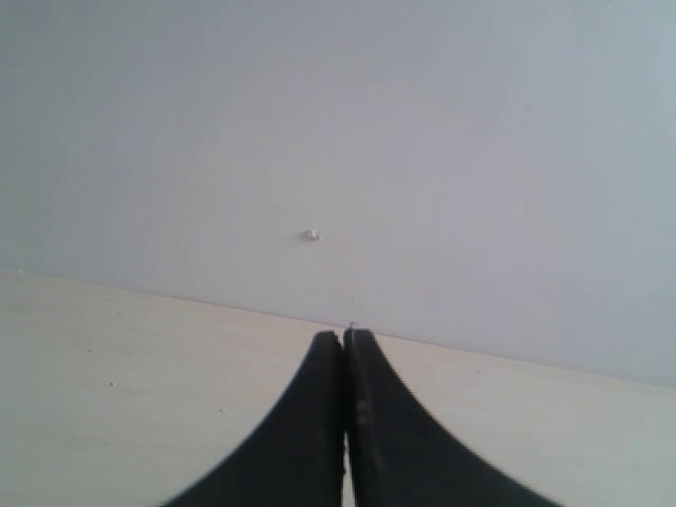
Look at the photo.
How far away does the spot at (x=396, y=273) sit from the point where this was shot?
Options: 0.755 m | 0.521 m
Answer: 0.755 m
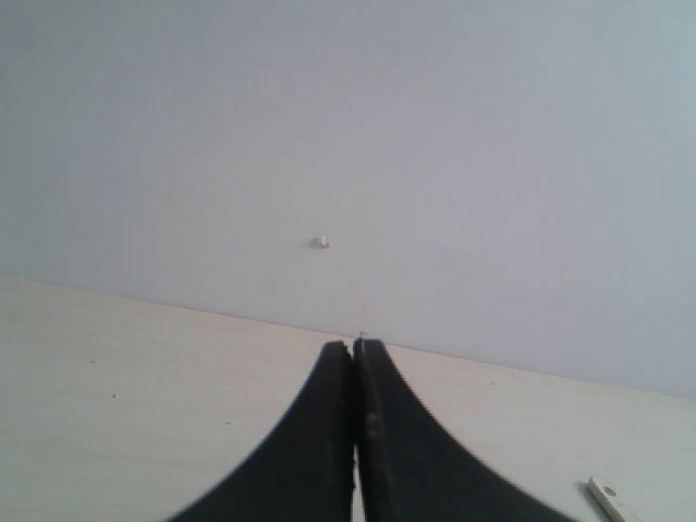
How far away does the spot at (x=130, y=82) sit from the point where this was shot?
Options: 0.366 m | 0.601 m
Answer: 0.601 m
